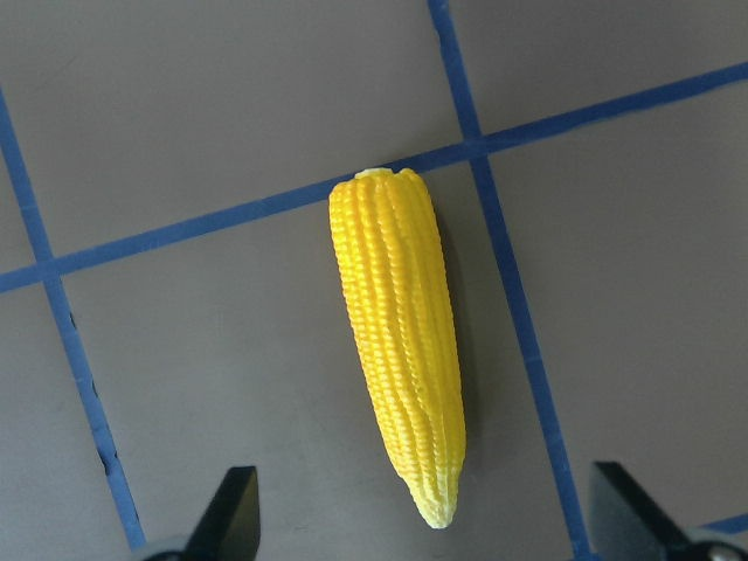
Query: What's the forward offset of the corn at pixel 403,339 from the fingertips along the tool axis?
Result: roughly 8.9 cm
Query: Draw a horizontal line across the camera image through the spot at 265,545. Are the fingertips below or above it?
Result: above
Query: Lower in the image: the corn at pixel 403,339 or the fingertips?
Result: the fingertips
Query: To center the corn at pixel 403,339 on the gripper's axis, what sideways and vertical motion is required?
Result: 0.0 cm left and 2.2 cm up
